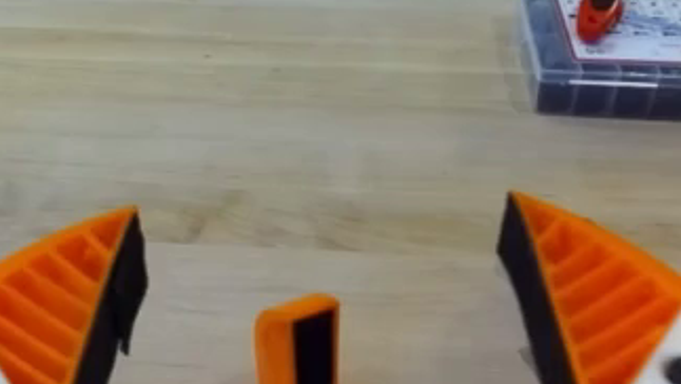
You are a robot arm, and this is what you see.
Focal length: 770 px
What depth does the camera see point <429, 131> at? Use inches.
Approximately 19.2 in.
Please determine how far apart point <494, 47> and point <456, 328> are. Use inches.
Approximately 10.6 in.
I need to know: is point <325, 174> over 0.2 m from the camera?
Yes.
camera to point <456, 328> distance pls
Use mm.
Approximately 367 mm.
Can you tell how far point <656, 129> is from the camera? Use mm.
Approximately 491 mm.
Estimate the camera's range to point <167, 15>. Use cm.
Approximately 60.0 cm.
